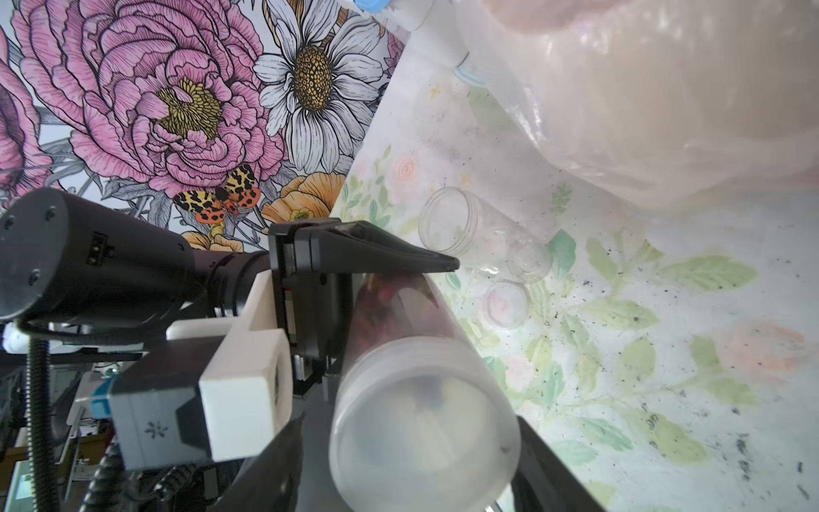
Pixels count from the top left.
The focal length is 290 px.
Operator: If the camera were rotated 180 degrees about its viewing axis, would the loose lid appear to the left of the gripper?
Robot: yes
Operator: In the camera image, with column numbers increasing rightward, does the loose lid have a larger or smaller column number than the gripper?
Robot: larger
